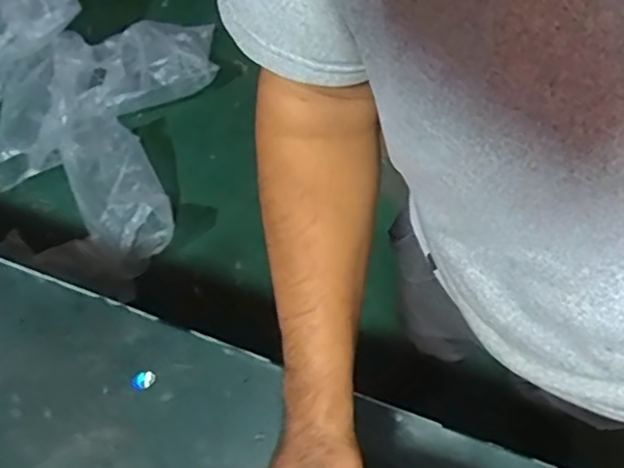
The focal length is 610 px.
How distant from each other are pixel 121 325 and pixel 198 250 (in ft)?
2.70

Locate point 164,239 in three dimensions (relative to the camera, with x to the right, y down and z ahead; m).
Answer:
(-0.376, 0.014, 1.595)

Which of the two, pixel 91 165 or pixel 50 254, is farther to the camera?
pixel 91 165

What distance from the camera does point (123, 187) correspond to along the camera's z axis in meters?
1.57

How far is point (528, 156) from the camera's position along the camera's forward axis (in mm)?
215

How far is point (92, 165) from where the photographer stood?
5.617ft

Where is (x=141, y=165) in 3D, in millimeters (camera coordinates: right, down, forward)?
(-450, -184, 1658)

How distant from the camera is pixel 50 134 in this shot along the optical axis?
177.2 centimetres

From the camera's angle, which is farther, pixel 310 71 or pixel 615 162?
pixel 310 71

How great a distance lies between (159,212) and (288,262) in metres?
1.17

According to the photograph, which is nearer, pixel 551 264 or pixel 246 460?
pixel 551 264

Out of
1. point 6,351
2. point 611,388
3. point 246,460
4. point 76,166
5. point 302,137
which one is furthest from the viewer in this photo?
point 76,166

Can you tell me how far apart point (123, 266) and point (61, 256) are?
13.5 centimetres

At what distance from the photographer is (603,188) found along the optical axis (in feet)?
0.66

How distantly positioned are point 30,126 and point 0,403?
3.884ft

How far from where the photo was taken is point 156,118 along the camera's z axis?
1.80 metres

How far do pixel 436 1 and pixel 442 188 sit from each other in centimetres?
9.7

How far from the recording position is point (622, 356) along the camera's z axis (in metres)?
0.30

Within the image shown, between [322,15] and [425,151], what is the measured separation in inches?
3.41

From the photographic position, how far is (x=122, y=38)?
5.972 feet

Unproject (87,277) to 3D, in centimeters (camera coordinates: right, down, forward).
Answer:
(-50.6, 9.9, 142.2)

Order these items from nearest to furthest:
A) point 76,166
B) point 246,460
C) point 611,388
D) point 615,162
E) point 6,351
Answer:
point 615,162 → point 611,388 → point 246,460 → point 6,351 → point 76,166

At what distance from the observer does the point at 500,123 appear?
21.4 centimetres
